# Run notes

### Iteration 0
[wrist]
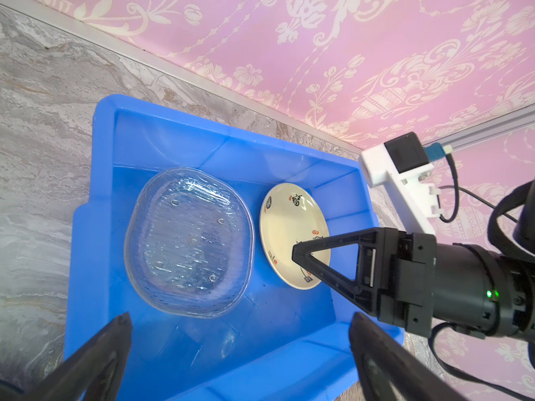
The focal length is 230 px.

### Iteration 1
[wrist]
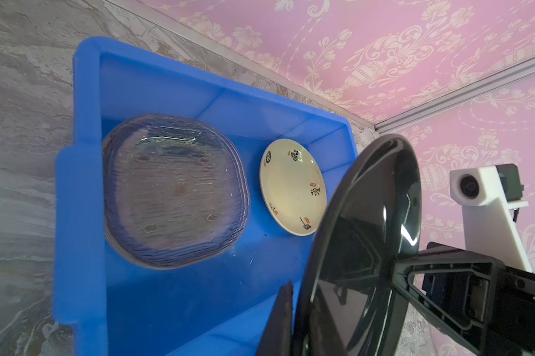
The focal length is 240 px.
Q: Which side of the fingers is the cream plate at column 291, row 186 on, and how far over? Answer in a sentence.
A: The lateral move that lines the hand up with the cream plate at column 291, row 186 is 0.011 meters left.
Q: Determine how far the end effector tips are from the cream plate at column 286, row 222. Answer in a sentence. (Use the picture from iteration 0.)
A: Distance from the claw tips to the cream plate at column 286, row 222 is estimated at 0.275 meters.
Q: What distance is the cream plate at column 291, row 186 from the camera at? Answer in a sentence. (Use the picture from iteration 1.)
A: The distance between the camera and the cream plate at column 291, row 186 comes out to 0.390 meters.
